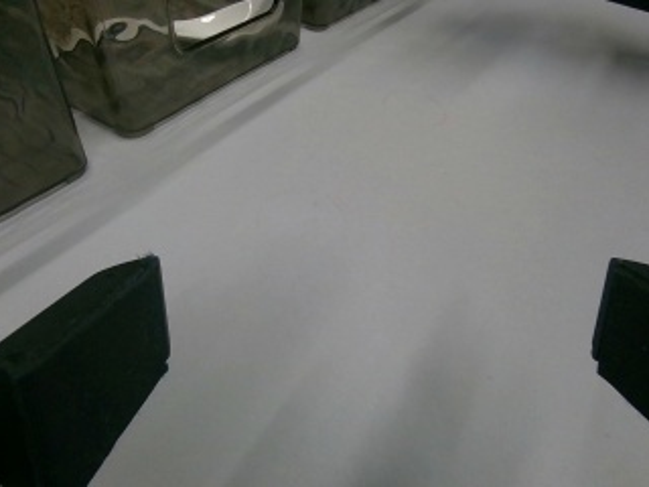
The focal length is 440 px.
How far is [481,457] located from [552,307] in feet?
0.245

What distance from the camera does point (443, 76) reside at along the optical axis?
0.302m

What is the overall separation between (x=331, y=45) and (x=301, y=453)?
0.272 metres

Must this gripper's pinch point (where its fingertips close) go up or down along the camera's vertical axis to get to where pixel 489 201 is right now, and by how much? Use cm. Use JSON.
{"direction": "up", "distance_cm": 2.9}

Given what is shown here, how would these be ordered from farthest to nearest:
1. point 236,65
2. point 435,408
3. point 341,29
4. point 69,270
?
point 341,29
point 236,65
point 69,270
point 435,408

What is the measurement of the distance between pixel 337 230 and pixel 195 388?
0.088 meters

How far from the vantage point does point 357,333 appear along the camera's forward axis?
0.162 m

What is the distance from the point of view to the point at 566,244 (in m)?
0.206

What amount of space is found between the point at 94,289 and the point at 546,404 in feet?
0.487

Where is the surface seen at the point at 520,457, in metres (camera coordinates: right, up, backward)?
(0.063, -0.069, -0.138)

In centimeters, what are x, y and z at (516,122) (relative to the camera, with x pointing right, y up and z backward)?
(12.1, 7.6, -27.3)

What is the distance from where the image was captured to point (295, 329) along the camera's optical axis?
16.1 cm

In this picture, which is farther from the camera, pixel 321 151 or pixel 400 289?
pixel 321 151

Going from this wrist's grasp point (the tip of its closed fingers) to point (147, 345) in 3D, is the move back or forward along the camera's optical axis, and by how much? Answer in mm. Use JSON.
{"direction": "back", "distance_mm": 36}

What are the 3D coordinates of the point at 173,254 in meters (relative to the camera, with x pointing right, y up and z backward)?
(-0.060, -0.004, -0.177)

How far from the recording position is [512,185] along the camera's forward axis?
0.756 feet

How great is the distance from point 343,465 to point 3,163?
16.2 centimetres

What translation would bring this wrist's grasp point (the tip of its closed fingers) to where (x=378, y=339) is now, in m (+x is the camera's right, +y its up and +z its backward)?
(0.006, -0.028, -0.048)

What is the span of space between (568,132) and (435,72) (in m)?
0.098

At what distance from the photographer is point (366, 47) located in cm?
31.8

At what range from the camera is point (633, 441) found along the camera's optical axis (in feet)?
0.478

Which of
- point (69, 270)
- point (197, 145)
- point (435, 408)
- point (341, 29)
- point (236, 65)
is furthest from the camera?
point (341, 29)

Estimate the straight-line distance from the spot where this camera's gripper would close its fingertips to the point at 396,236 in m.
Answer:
0.086

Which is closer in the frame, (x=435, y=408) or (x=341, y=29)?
(x=435, y=408)

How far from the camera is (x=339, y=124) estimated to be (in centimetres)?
25.0

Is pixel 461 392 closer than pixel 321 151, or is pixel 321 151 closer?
pixel 461 392

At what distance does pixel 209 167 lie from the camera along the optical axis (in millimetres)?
214
